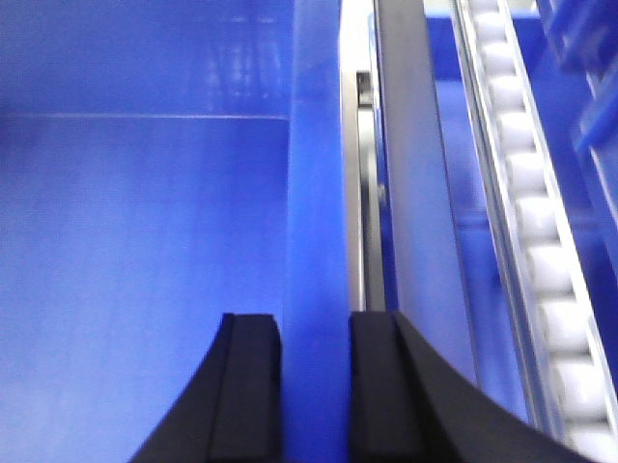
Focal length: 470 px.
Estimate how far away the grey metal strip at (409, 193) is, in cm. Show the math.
Actual span ≈ 3.5 cm
Endpoints: (390, 197), (447, 188)
Span in pixels = √((447 − 390)² + (197 − 188)²) = 58 px
Depth = focal length × actual span / span in pixels = 470 × 3.5 / 58 = 28.4 cm
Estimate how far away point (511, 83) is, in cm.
37.8
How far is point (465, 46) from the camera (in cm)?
40.6
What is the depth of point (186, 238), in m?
0.281
